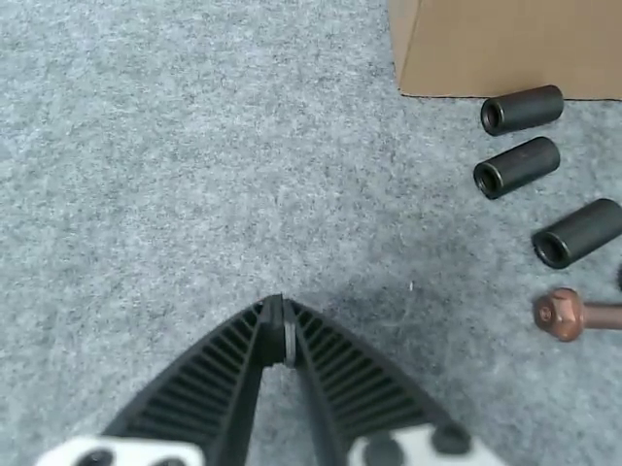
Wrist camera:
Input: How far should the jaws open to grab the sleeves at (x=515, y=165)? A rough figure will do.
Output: Approx. 17 millimetres
